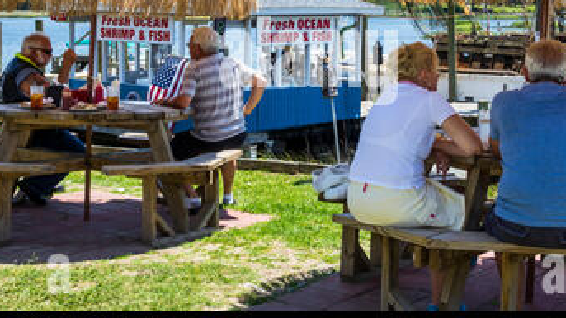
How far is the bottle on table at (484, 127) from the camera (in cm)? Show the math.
Edges: (484, 100), (484, 147)
Actual size ≈ 26.2 cm
Size in pixels = 147 − 100 = 47 px
Focal length ≈ 790 px
Distance = focal length × actual size ÷ size in pixels = 790 × 26.2 ÷ 47 = 440.4 cm
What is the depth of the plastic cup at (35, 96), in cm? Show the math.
Edges: (36, 84), (36, 109)
Actual size ≈ 18.5 cm
Size in pixels = 109 − 84 = 25 px
Distance = focal length × actual size ÷ size in pixels = 790 × 18.5 ÷ 25 = 584.6 cm
